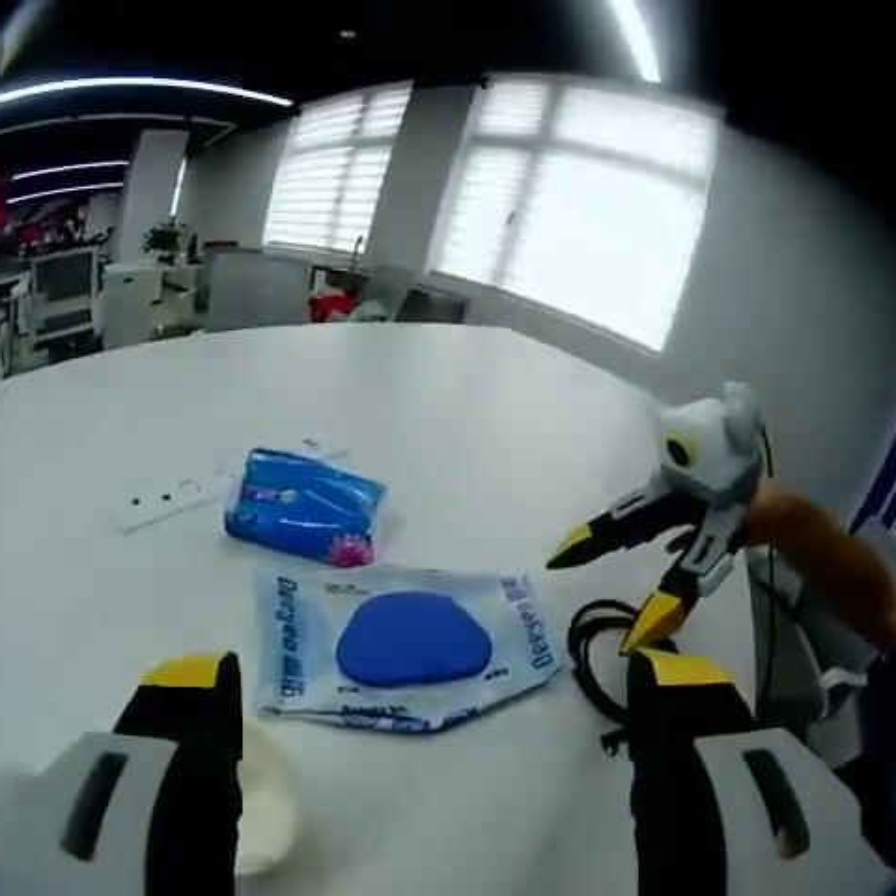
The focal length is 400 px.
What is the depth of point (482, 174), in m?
2.114
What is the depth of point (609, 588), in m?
0.377
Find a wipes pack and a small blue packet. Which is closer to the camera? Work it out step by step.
Wipes pack: at (387, 648), depth ≈ 24.6 cm
Small blue packet: at (295, 504), depth ≈ 31.6 cm
Depths: 24.6 < 31.6
Answer: wipes pack
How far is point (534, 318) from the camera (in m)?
2.248
